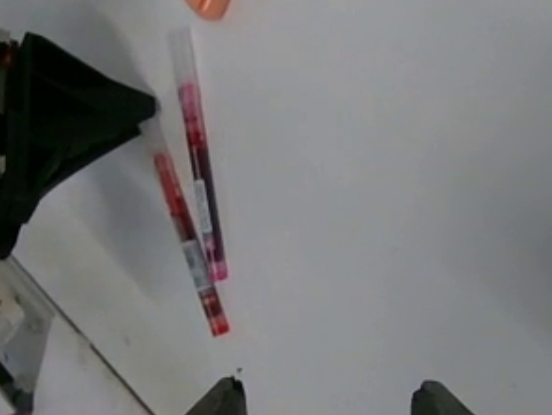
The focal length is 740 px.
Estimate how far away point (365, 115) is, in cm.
34.4
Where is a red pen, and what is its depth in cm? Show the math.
Pixel: (181, 38)
Endpoints: (179, 31), (218, 279)
Span in the image = sqrt((218 - 179)^2 + (279 - 31)^2) = 251 px
Physical span: about 14.0 cm
Depth = focal length * physical span / span in the image = 740 * 14.0 / 251 = 41.3 cm
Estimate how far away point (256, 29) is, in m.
0.372
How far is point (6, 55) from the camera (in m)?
0.359
